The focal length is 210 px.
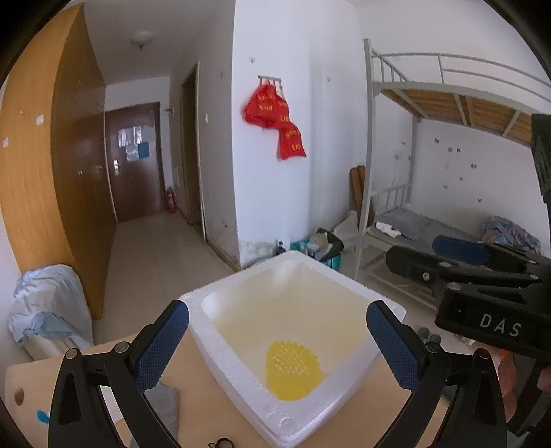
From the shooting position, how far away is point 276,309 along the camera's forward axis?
0.30 m

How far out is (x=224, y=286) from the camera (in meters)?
0.23

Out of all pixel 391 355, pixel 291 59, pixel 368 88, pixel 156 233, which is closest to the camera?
pixel 391 355

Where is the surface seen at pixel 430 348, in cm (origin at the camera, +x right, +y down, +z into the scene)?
(6.2, 4.4, 6.1)

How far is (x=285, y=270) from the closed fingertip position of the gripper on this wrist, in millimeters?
150

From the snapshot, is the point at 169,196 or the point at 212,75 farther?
the point at 169,196

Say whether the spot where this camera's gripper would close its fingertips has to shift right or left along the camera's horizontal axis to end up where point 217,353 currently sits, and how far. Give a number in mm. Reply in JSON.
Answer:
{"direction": "left", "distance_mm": 48}

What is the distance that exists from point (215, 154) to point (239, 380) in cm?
170.5

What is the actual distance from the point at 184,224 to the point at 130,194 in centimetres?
132.7

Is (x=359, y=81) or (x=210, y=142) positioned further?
(x=359, y=81)

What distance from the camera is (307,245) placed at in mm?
1858

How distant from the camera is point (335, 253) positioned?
1.72 meters

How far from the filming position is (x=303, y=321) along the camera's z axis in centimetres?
29.7

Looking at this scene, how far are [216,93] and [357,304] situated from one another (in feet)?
5.66

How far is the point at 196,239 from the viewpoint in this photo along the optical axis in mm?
2428

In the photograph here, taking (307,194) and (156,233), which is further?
(156,233)

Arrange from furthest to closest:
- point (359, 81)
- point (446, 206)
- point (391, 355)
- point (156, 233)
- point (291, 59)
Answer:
point (156, 233)
point (359, 81)
point (446, 206)
point (291, 59)
point (391, 355)

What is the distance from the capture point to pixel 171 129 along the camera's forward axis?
2833 mm

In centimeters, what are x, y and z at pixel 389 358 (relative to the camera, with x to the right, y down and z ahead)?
(5.1, 5.3, 7.5)

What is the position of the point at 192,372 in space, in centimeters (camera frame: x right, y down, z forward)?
(-13.5, 21.1, 27.2)

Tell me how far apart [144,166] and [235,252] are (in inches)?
106.01

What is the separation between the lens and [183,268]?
1.87m

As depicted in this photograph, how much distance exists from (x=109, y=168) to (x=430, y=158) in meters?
4.46

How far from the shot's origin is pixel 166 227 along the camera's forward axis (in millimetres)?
2790

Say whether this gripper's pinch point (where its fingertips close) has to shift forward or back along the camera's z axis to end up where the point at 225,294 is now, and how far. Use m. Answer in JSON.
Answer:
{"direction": "forward", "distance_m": 0.100}

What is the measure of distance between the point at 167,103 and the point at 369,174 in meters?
3.53

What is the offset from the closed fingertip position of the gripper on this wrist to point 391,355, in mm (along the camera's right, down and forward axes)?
(51, 16, -57)
